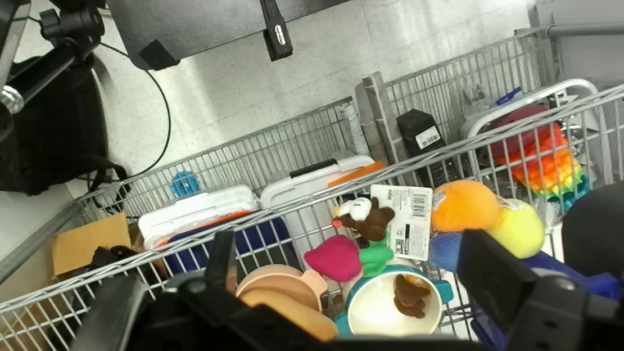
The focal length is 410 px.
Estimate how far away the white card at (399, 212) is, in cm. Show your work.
Physical size ≈ 9.8 cm
Edge pixels: (397, 256), (401, 186)
Size in the image = √((401 - 397)² + (256 - 186)²) = 70 px
Depth = focal length × physical size / size in the image = 410 × 9.8 / 70 = 57.4 cm
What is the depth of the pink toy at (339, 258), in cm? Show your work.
Physical size ≈ 6.3 cm
Edge pixels: (318, 272), (357, 247)
Size in the image = √((357 - 318)² + (272 - 247)²) = 46 px
Depth = focal length × physical size / size in the image = 410 × 6.3 / 46 = 56.2 cm
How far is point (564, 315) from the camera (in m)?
0.095
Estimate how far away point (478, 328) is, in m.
0.586
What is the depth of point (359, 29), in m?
1.134
